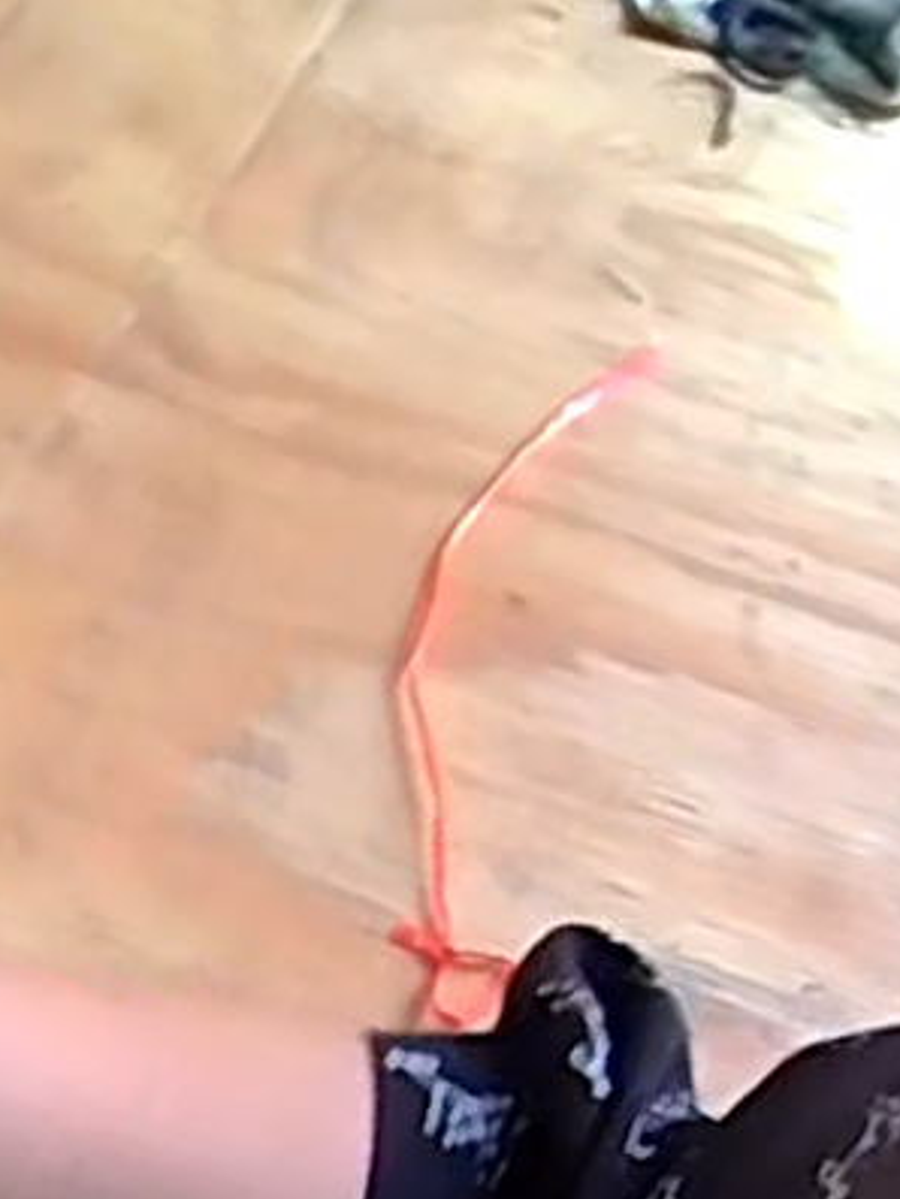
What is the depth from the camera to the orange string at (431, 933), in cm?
63.9
